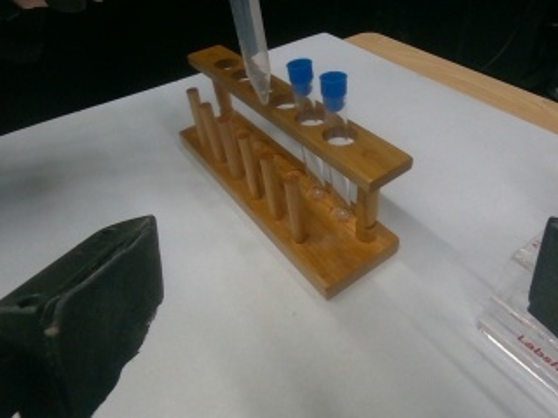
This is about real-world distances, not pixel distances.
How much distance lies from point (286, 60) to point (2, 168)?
1.188 ft

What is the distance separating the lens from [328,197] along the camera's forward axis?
0.302 m

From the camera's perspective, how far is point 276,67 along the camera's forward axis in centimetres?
51.8

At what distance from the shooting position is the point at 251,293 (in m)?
0.263

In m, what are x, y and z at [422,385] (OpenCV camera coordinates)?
(0.081, 0.099, 0.206)

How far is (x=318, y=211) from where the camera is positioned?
292 millimetres

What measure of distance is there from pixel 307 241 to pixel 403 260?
0.071 m

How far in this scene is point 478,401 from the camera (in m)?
0.196

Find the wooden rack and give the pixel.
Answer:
(304, 187)

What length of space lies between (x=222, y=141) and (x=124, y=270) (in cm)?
26.9

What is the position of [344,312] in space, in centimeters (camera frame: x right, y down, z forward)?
(4.3, 6.8, 24.4)

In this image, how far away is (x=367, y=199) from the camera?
0.773ft

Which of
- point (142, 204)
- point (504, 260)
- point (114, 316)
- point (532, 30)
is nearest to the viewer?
point (114, 316)

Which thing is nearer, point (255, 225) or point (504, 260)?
point (504, 260)

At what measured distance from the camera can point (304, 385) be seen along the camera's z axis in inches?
8.43

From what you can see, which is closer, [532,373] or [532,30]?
[532,373]

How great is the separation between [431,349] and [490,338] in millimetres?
37

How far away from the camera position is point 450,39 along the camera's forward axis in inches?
55.15
